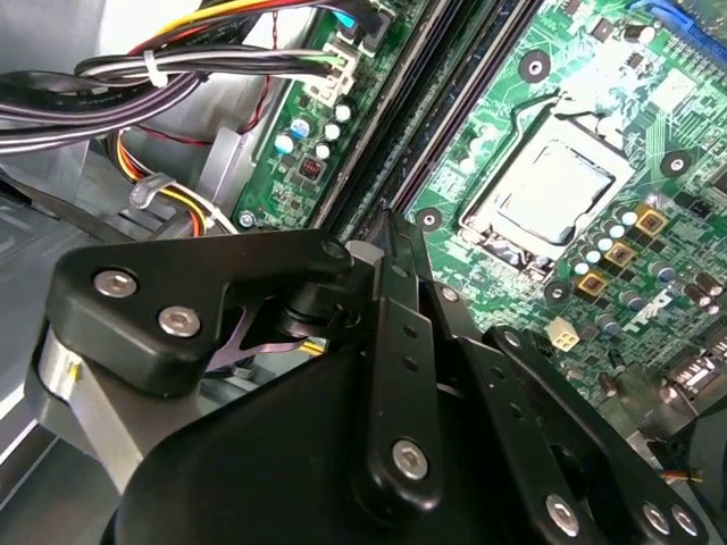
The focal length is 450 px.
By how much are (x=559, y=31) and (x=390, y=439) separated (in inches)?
6.67

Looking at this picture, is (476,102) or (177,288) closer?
(177,288)

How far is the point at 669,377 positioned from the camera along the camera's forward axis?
239 millimetres

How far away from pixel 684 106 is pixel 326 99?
14.2 cm

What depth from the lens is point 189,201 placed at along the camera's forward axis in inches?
7.51

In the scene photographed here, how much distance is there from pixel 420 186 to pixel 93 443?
0.16 m

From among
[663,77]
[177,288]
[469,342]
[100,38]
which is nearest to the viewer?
[177,288]

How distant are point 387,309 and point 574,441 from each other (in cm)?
4.8

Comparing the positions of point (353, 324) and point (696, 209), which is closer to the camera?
point (353, 324)

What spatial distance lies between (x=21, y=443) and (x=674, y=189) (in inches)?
10.62

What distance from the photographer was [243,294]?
0.09 metres

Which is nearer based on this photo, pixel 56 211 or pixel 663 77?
pixel 56 211

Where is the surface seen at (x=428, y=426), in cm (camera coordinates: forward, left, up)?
(6.9, -1.0, -2.4)

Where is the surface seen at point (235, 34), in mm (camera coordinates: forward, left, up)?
(136, 39, 72)

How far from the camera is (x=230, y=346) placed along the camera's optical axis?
0.319 ft

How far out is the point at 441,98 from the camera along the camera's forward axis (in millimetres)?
176

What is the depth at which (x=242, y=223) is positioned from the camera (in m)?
0.21

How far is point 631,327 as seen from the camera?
0.752 ft

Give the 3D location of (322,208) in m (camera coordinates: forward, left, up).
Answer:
(0.196, 0.017, 0.027)

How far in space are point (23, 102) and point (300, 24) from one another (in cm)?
10.5

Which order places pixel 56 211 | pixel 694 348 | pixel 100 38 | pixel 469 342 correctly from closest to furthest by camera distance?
pixel 469 342 < pixel 56 211 < pixel 100 38 < pixel 694 348

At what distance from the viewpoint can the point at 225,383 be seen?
27.7 centimetres

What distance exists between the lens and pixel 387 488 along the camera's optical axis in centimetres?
5.7
